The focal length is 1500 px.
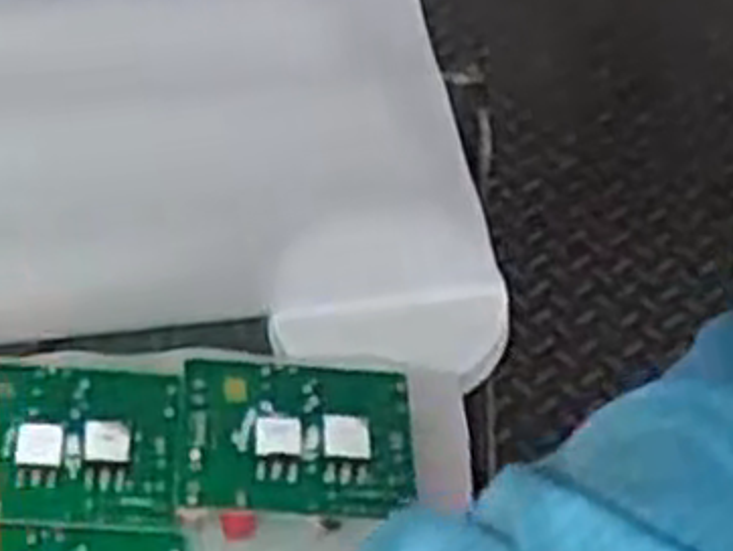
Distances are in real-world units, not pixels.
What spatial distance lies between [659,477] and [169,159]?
0.369m

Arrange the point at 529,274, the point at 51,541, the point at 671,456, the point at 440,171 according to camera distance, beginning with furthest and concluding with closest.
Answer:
1. the point at 529,274
2. the point at 440,171
3. the point at 51,541
4. the point at 671,456

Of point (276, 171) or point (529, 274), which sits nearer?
point (276, 171)

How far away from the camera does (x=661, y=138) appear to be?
190.2 cm

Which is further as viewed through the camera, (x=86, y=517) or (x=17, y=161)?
(x=17, y=161)

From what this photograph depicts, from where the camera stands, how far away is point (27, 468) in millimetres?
523

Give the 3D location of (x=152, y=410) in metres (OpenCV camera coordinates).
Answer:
(-0.079, 0.050, 0.553)

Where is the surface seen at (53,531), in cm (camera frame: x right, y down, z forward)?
(-10.8, 8.8, 50.9)

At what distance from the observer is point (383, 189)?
67.3cm

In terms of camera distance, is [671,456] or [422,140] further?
[422,140]

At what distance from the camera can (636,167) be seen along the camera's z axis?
185.3 cm

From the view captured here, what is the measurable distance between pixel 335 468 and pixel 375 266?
136 millimetres

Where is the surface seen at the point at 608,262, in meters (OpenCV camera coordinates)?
(0.168, -0.009, 1.062)

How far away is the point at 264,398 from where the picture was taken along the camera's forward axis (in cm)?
54.7

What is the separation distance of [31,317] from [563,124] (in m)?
1.325

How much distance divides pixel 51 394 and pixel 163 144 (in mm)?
180

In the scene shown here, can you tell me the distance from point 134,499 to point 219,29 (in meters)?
0.325

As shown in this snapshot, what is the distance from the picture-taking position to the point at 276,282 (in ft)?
2.066

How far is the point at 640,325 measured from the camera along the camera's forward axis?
3.370 feet

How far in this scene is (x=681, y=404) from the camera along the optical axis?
37.2cm

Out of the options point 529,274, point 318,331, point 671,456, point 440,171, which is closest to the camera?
point 671,456

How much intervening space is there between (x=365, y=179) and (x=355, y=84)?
0.290 ft

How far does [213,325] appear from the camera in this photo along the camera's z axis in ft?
2.031
